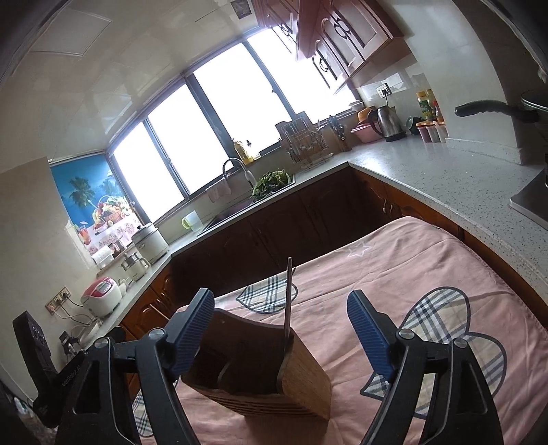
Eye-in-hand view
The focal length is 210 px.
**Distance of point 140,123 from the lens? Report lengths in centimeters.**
174.7 cm from the camera.

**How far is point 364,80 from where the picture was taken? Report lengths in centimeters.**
Close to 120.9 cm.

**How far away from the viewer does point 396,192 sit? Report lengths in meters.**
It's 0.642 m away.

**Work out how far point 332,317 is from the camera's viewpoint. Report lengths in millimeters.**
The camera is 351 mm from point 332,317.

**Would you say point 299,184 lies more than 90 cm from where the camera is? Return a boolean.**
true

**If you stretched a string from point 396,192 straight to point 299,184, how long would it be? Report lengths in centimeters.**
Roughly 66.6 cm in a straight line.

